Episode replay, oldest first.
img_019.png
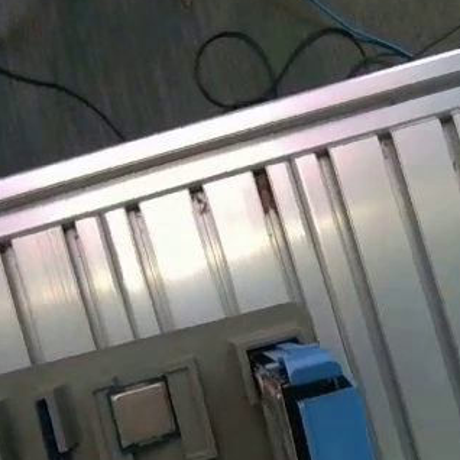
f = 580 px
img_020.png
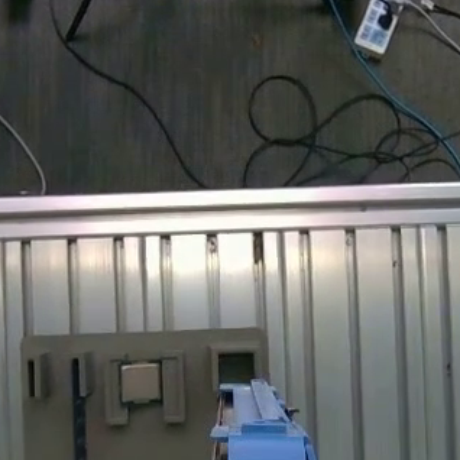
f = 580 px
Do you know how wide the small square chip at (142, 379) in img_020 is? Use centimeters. Probably around 3.3 centimetres.
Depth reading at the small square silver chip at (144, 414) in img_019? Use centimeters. I'd estimate 32.5 centimetres.
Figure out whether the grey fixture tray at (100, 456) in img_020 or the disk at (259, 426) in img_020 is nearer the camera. It looks like the disk is nearer.
